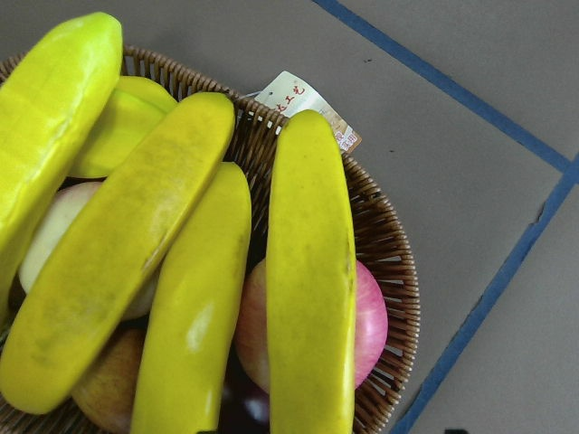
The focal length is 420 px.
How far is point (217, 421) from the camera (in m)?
0.183
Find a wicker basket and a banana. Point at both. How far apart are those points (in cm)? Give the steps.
Wicker basket: pixel (383, 249), depth ≈ 24.7 cm
Banana: pixel (310, 255), depth ≈ 16.9 cm
Offset across the image ≈ 4.7 cm
Depth offset = 24.7 - 16.9 = 7.8 cm
Straight-line distance = sqrt(offset across the image^2 + depth offset^2) = sqrt(4.7^2 + 7.8^2) = 9.1 cm
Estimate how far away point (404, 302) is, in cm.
23.6
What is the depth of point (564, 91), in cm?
28.4
